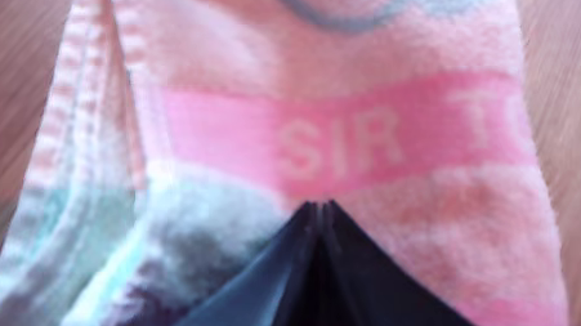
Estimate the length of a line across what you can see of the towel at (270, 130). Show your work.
Physical size ≈ 11.4 cm
Edges: (40, 131), (529, 129)
Size in pixels = sqrt((529 - 40)^2 + (131 - 129)^2) = 489 px
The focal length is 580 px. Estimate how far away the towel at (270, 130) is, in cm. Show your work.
Depth = focal length * physical size / size in pixels = 580 * 11.4 / 489 = 13.5 cm
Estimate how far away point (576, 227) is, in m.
0.162
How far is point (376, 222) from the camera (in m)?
0.128
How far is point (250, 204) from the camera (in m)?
0.120
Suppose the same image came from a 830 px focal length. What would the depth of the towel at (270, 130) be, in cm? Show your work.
Depth = focal length * physical size / size in pixels = 830 * 11.4 / 489 = 19.3 cm
